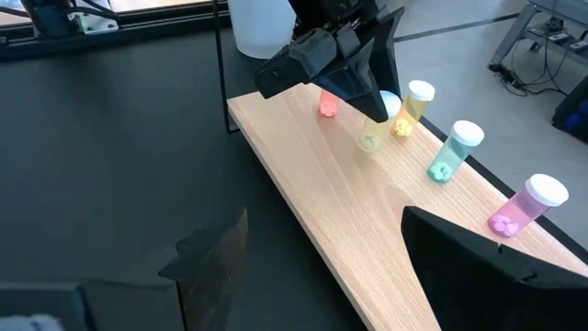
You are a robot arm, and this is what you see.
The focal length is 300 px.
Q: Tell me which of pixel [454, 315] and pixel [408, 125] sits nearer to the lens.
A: pixel [454, 315]
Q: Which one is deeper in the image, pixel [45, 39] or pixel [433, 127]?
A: pixel [433, 127]
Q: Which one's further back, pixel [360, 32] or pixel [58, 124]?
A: pixel [58, 124]
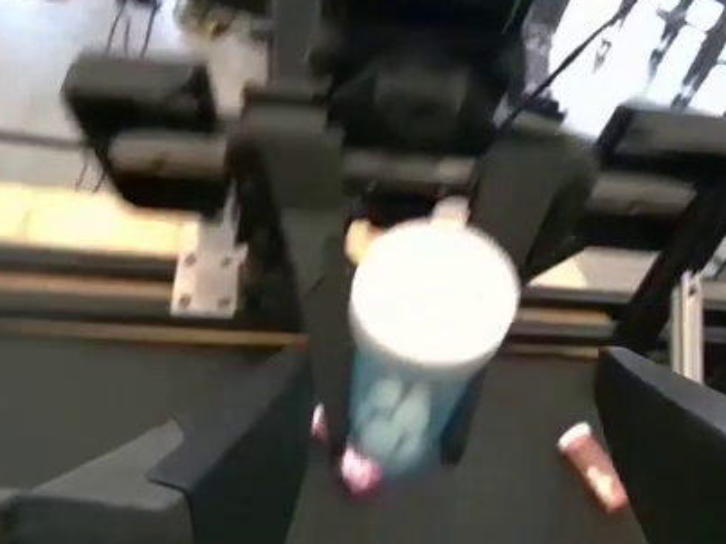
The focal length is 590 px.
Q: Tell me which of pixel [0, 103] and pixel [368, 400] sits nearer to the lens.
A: pixel [368, 400]
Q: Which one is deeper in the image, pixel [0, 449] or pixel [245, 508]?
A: pixel [0, 449]
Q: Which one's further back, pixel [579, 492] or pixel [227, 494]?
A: pixel [579, 492]
